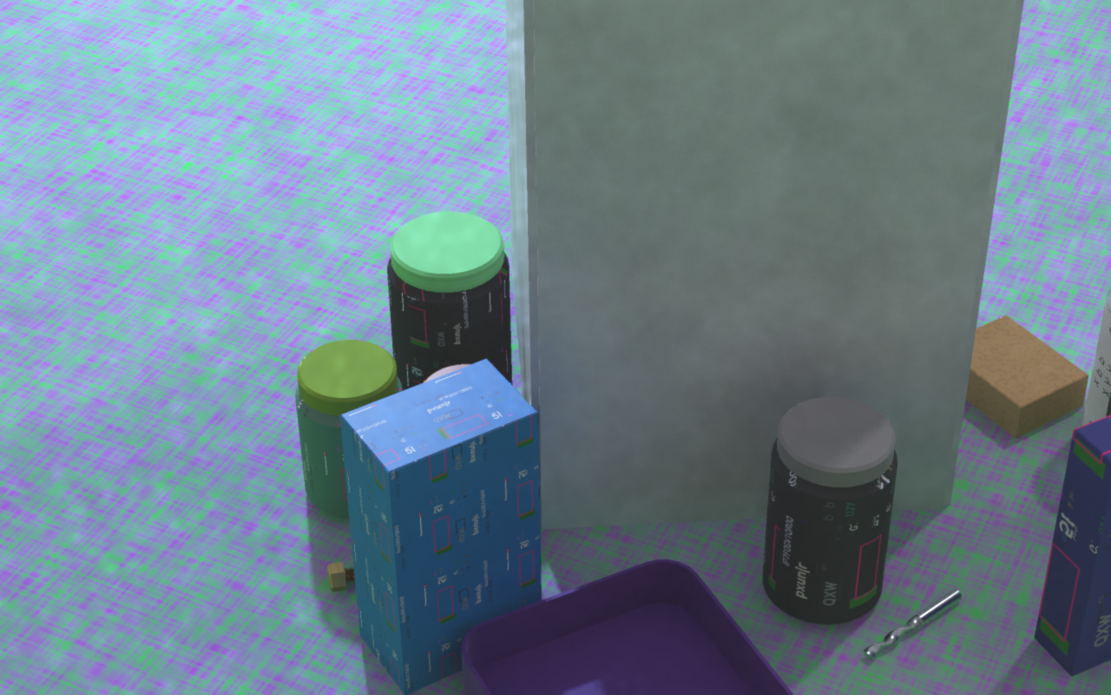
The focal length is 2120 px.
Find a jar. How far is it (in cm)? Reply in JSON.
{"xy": [829, 510], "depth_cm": 122.9}
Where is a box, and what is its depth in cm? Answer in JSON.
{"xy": [442, 517], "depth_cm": 118.4}
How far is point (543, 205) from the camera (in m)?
1.207
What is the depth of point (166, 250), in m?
1.608
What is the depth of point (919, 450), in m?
1.343
